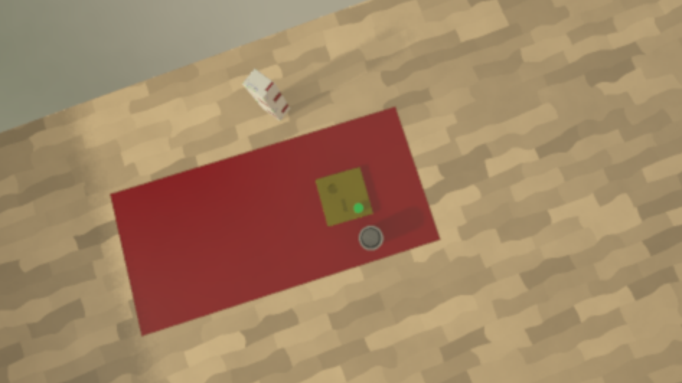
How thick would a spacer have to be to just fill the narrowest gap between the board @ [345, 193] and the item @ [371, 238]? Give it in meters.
0.017 meters.
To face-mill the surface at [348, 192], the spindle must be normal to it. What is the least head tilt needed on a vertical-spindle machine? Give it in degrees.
1 degree.
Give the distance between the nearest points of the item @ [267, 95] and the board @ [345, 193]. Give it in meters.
0.109 meters.
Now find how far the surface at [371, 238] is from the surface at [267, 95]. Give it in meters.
0.254 meters.
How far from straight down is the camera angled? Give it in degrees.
6 degrees.
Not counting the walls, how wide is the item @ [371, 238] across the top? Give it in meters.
0.029 meters.
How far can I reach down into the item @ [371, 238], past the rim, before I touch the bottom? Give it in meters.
0.036 meters.
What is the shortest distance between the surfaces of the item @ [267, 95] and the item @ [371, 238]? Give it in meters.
0.210 meters.
